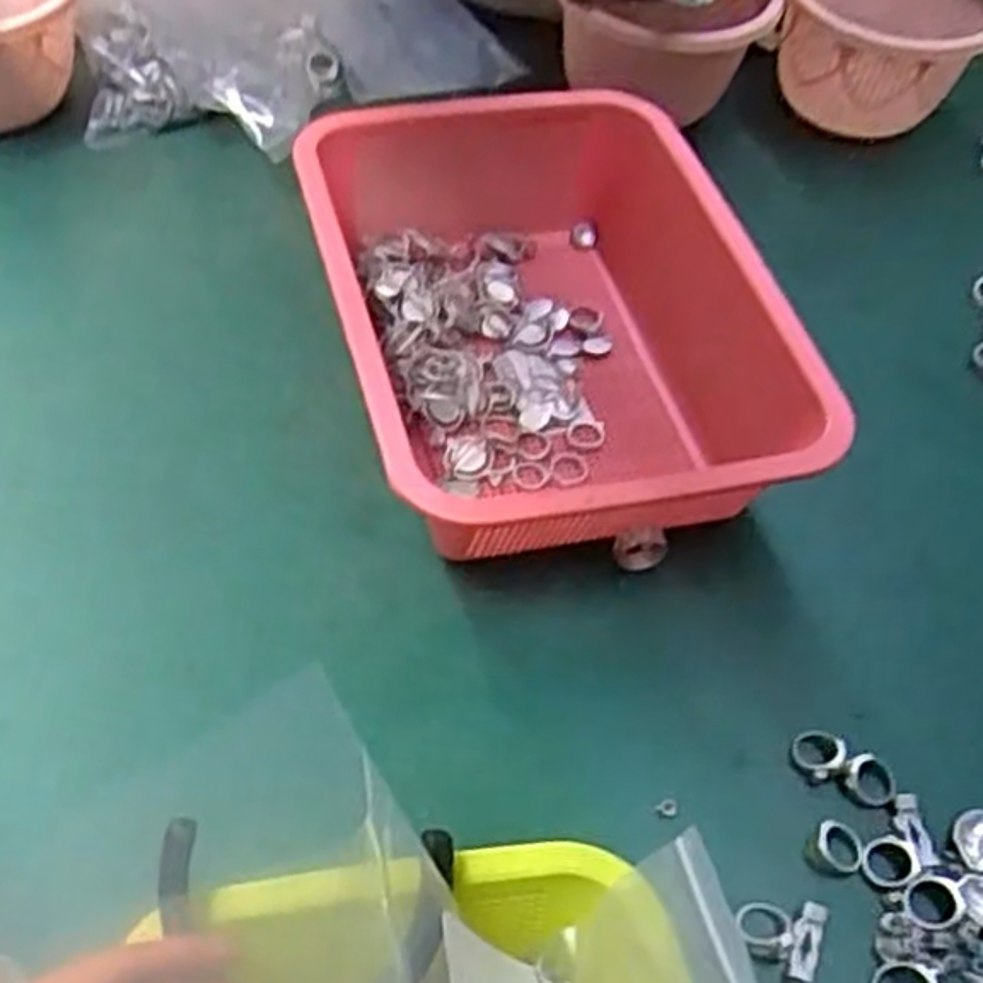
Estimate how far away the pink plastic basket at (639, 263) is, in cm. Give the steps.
Opposite edges: (520, 93), (654, 538)
Physical span ≈ 25.1 cm
Apparent span = sqrt((654 - 520)^2 + (538 - 93)^2) = 465 px
Focal length ≈ 1100 px
Depth = focal length * physical span / apparent span = 1100 * 25.1 / 465 = 59.4 cm
